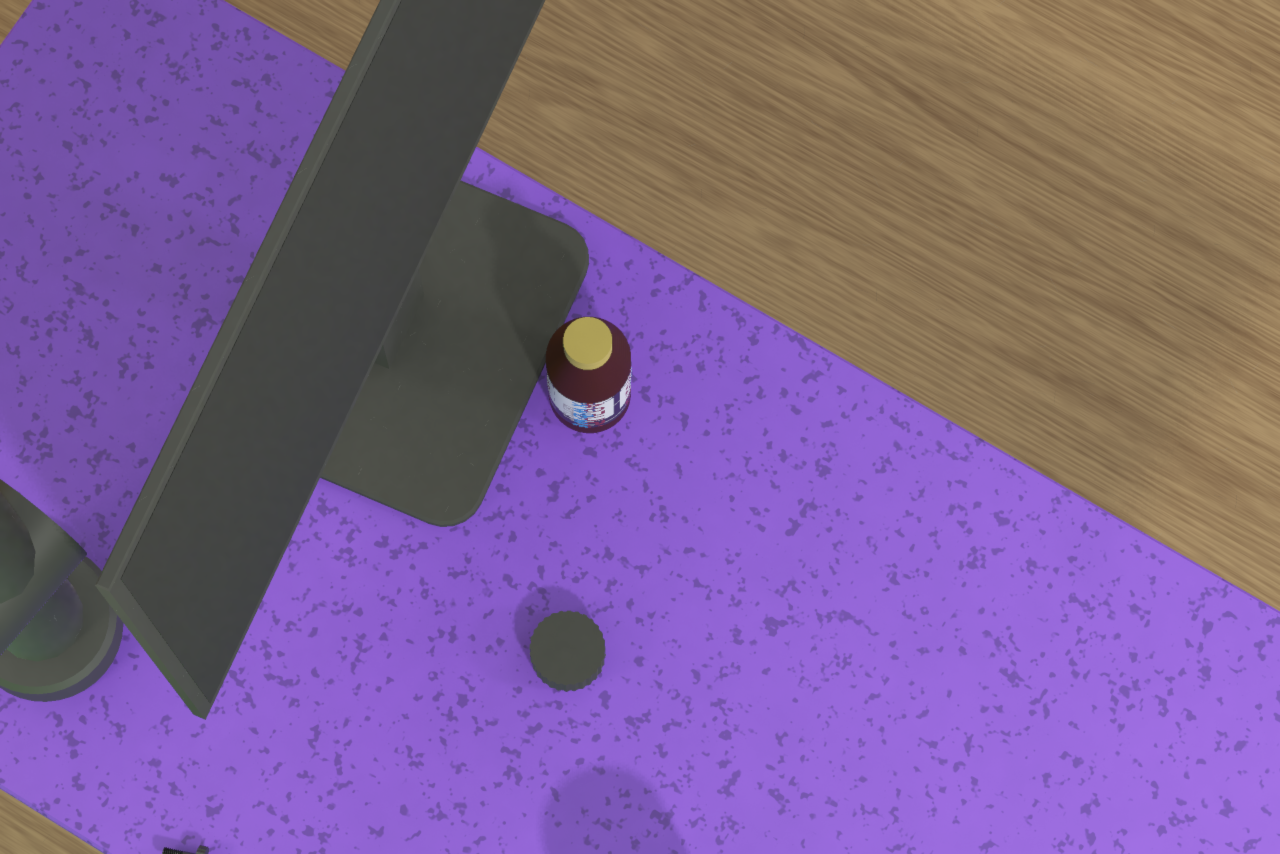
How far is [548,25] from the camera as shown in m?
3.077

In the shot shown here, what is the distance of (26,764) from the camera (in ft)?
6.524

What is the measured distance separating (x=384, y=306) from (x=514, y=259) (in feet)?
0.622

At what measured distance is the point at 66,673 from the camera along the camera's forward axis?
1968 millimetres

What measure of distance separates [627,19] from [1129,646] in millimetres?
1238

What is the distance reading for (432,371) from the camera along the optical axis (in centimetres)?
204.7

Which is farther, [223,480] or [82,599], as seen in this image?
[82,599]

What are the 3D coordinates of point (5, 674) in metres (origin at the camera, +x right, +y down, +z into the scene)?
(-0.396, 0.155, 1.968)

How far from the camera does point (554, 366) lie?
1964 millimetres

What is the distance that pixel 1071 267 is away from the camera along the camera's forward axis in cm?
301.4

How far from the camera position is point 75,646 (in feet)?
6.473

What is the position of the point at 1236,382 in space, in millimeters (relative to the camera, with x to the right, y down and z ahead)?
(565, -42, 2985)

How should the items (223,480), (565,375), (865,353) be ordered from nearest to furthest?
(223,480), (565,375), (865,353)

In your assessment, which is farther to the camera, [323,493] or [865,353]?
[865,353]

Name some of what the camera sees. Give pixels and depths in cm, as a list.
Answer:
- cap (567, 651): 198.6 cm
- bottle (589, 374): 195.1 cm

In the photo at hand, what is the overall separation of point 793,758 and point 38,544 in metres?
0.499

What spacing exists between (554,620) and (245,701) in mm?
203

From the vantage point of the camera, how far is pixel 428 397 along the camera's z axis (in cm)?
204.2
